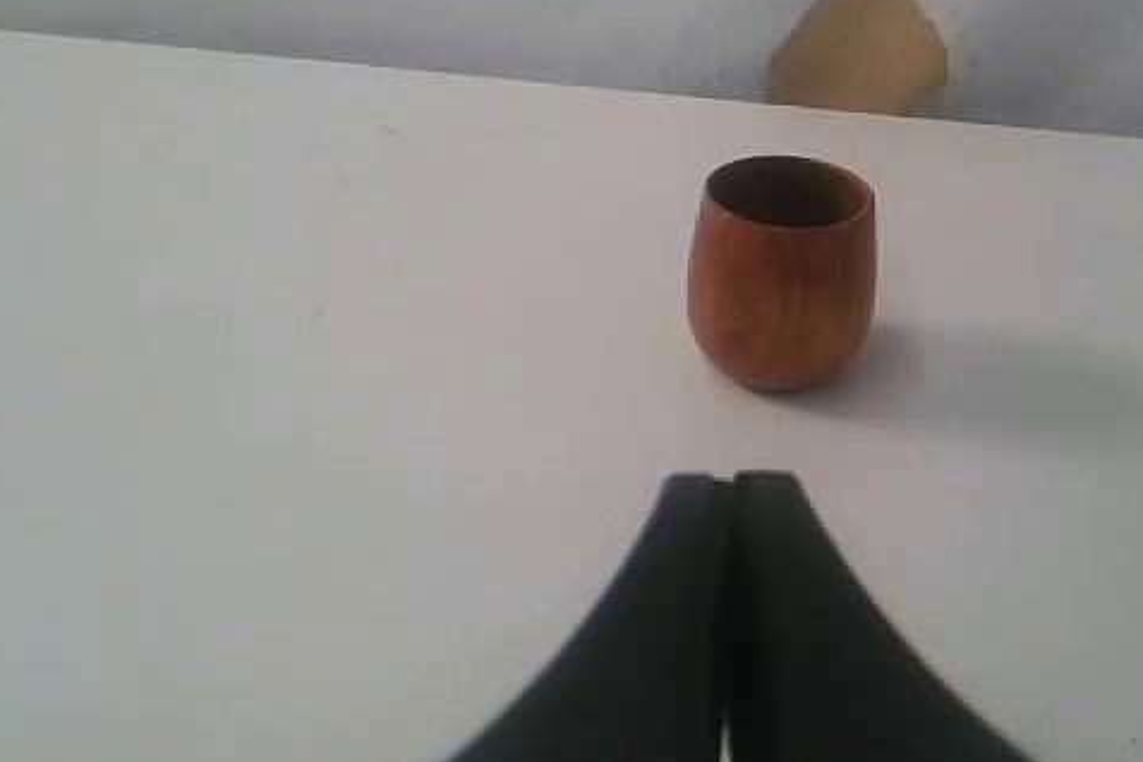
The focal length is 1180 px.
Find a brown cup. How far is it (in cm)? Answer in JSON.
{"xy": [779, 267], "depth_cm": 42.2}
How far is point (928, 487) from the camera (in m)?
0.415
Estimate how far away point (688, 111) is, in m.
0.732
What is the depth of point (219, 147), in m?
0.637
